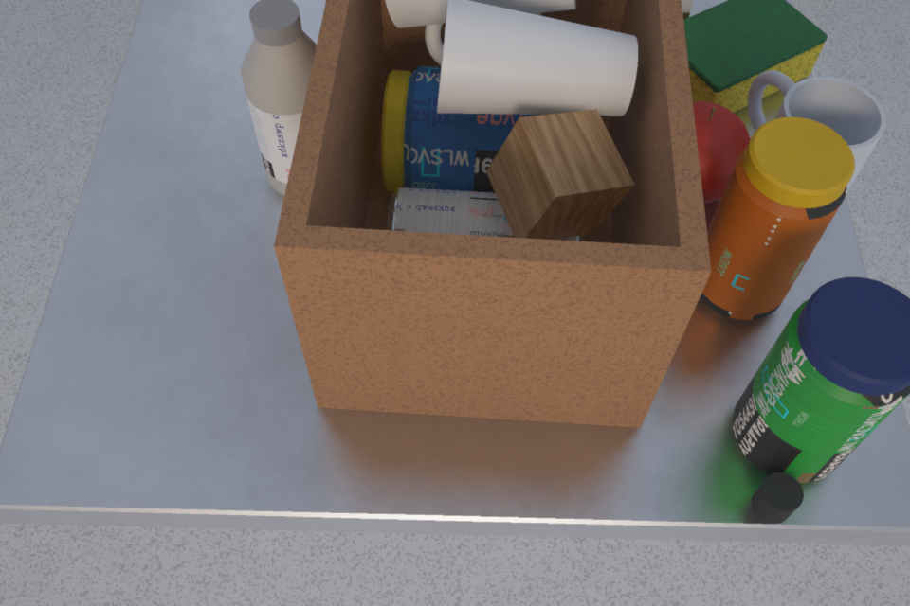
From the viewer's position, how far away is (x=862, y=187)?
157.7cm

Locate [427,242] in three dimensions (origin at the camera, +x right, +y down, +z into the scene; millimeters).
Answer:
(-13, -28, 410)

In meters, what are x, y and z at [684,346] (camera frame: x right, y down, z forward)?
(0.150, 0.028, 0.578)

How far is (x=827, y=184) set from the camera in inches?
18.90

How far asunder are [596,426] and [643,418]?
2.9 centimetres

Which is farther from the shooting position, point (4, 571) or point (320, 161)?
point (4, 571)

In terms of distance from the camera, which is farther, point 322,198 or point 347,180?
point 347,180

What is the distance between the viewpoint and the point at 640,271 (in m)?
0.407

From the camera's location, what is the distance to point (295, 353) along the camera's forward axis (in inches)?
22.53

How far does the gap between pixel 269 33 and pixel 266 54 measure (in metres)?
0.017

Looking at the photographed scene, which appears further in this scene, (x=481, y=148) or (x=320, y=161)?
(x=481, y=148)

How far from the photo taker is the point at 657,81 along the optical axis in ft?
1.615

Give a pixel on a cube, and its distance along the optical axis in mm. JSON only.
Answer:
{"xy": [558, 175], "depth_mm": 485}

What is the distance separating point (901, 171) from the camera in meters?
1.597

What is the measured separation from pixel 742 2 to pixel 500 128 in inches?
10.59

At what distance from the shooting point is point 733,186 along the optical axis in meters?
0.515

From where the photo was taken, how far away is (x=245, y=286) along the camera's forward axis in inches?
23.60

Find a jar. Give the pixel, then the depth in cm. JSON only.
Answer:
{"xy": [827, 380], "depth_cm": 43.9}

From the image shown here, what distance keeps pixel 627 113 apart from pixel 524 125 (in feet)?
0.409
